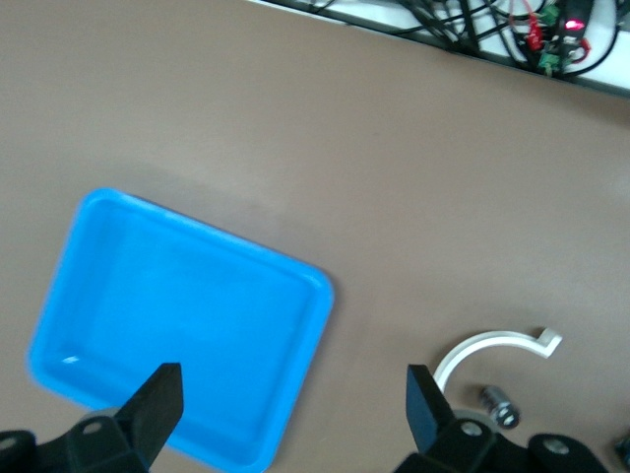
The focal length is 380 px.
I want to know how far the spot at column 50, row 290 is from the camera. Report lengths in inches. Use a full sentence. The range from the camera to the spot at column 50, row 290 is 18.7 in.
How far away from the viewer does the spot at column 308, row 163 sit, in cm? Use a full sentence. The spot at column 308, row 163 lies at roughly 46.6 cm from the camera.
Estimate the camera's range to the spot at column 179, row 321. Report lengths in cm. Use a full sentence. Along the camera's viewing axis, the spot at column 179, row 321 is 48.2 cm out.
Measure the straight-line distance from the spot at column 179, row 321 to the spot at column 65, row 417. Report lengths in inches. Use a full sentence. distance from the spot at column 179, row 321 to the spot at column 65, row 417 is roughly 8.1 in
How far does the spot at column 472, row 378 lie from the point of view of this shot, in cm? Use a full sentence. The z-distance from the camera to the spot at column 472, row 378 is 44.7 cm.
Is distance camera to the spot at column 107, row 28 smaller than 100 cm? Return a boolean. true
